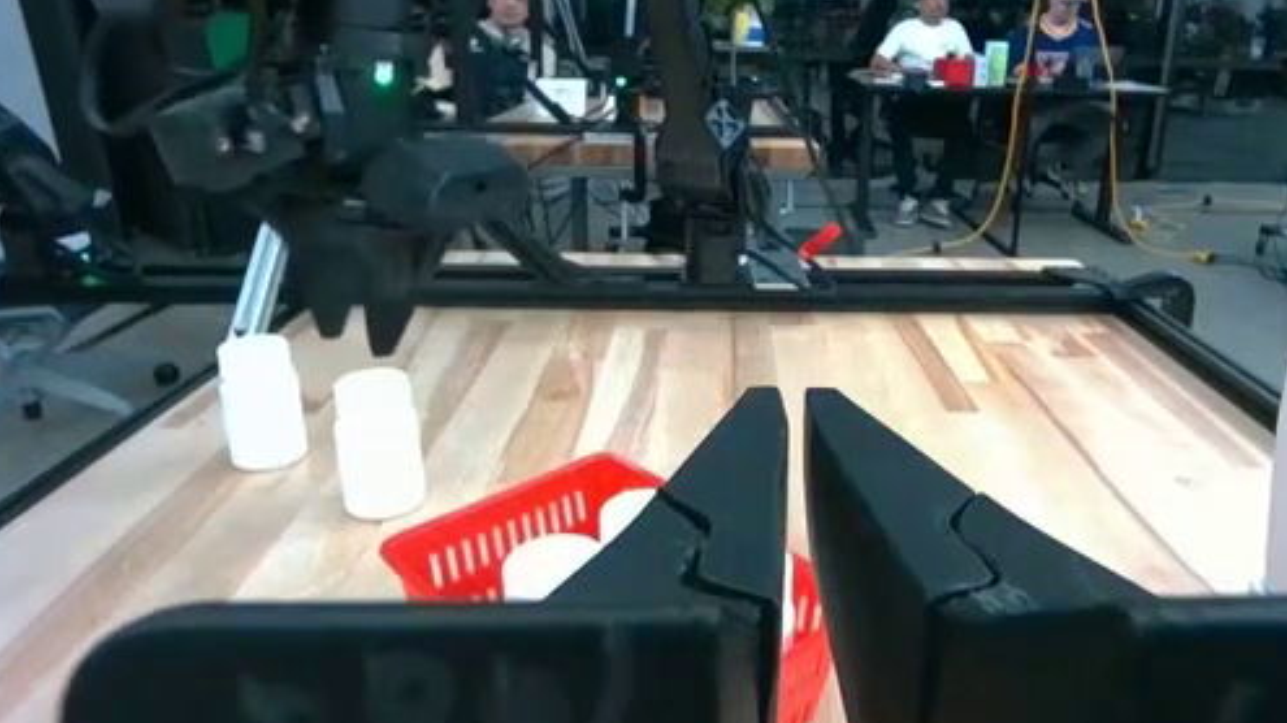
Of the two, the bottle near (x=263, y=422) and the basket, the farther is the bottle.
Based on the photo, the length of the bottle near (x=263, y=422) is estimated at 8 cm.
